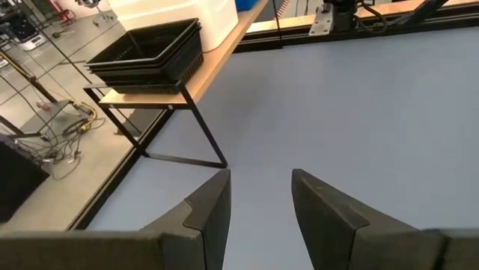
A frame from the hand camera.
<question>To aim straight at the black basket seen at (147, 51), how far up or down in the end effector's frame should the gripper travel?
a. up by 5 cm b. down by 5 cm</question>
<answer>a</answer>
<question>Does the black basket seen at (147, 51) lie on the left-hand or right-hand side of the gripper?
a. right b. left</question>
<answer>b</answer>
